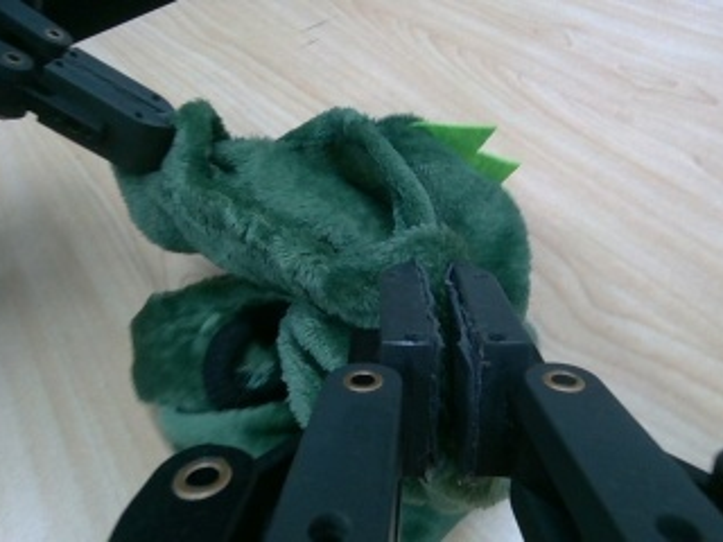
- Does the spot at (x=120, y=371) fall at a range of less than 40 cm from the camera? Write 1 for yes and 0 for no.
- 1
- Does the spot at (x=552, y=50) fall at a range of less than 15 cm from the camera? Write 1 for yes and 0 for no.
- 0
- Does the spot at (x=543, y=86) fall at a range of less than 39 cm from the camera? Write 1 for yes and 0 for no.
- 1
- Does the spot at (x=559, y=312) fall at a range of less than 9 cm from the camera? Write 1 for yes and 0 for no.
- 0
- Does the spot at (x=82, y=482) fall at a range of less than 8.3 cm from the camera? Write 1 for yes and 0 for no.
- 0
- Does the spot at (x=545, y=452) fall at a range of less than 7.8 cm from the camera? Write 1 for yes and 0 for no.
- 1
